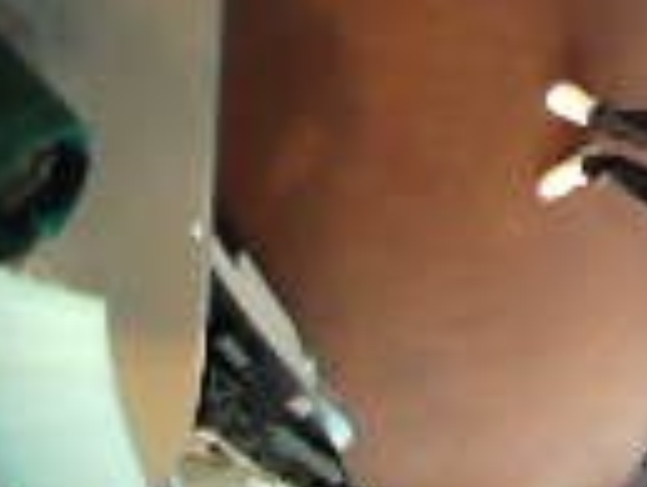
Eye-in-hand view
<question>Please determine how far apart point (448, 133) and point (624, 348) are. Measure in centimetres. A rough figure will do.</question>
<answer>roughly 178 cm</answer>
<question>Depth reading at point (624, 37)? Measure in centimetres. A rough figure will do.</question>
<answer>roughly 89 cm</answer>
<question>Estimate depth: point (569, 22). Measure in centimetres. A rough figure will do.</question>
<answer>roughly 83 cm</answer>
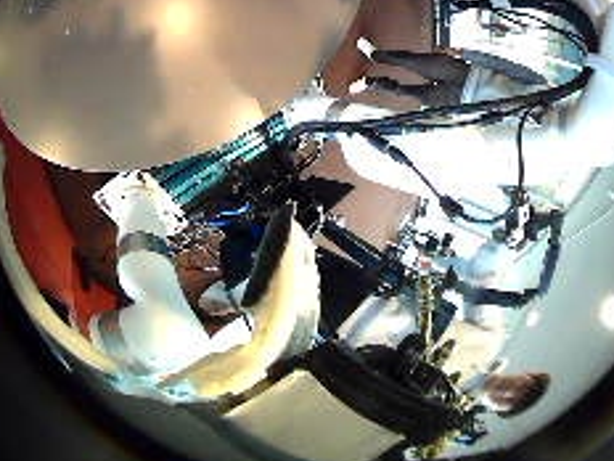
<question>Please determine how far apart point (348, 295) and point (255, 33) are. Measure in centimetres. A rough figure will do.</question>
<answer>roughly 81 cm</answer>
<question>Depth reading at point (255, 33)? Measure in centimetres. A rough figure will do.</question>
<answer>roughly 21 cm</answer>
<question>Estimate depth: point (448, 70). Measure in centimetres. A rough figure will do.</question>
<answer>roughly 72 cm</answer>
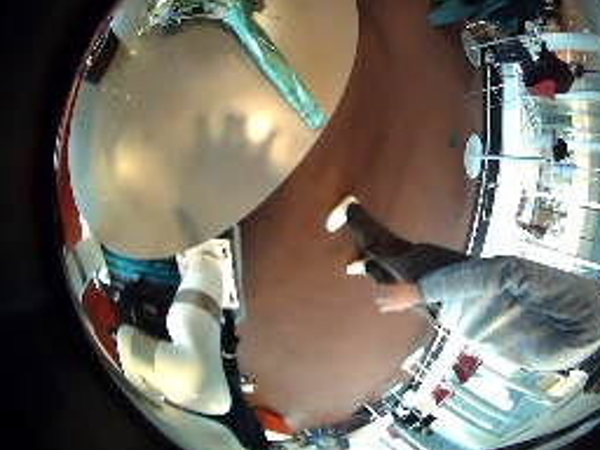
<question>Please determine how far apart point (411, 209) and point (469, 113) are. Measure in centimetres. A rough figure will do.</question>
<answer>roughly 161 cm</answer>
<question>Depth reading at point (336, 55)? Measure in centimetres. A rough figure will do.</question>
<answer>roughly 25 cm</answer>
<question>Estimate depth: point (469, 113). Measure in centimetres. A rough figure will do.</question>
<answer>roughly 115 cm</answer>
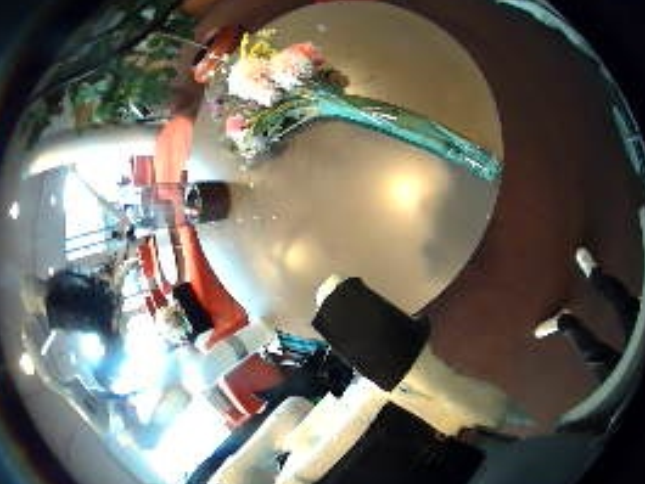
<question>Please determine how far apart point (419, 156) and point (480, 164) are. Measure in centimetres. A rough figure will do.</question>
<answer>roughly 9 cm</answer>
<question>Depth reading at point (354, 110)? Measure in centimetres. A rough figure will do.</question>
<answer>roughly 23 cm</answer>
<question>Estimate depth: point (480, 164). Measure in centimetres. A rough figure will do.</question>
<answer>roughly 18 cm</answer>
